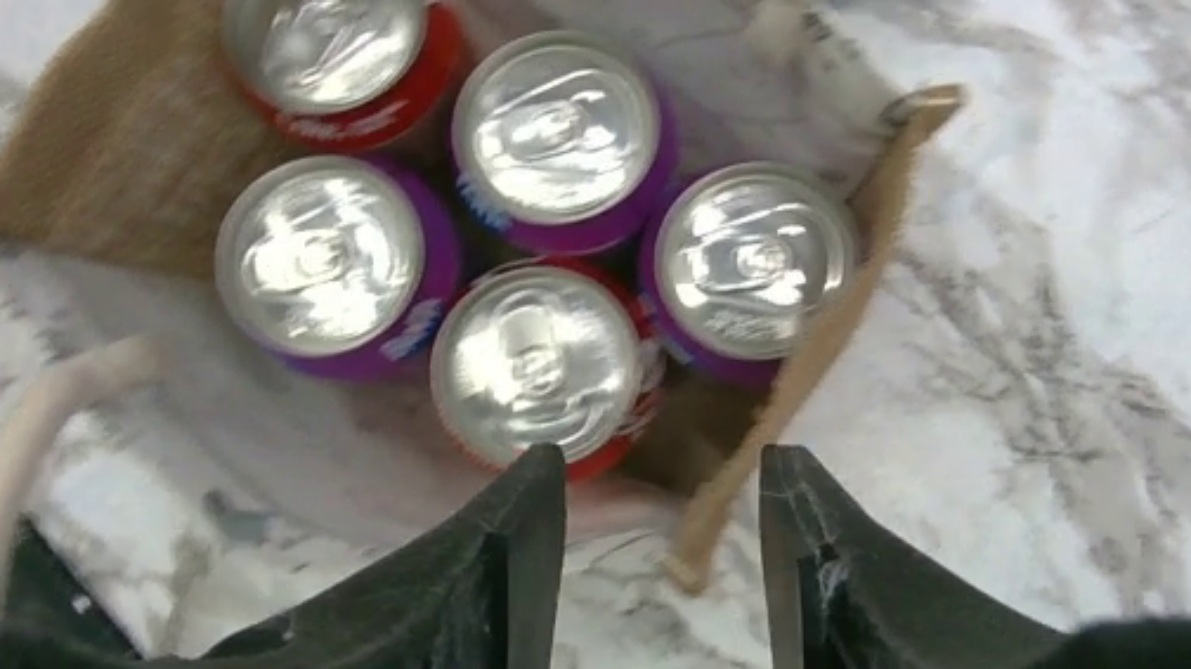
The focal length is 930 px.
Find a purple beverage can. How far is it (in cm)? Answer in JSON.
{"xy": [752, 247], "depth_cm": 25.3}
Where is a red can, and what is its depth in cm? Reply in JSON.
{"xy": [341, 46], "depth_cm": 25.4}
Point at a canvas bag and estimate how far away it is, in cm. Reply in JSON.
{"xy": [131, 150], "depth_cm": 24.9}
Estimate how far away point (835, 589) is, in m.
0.088
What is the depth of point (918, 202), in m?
0.372
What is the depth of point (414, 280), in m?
0.251
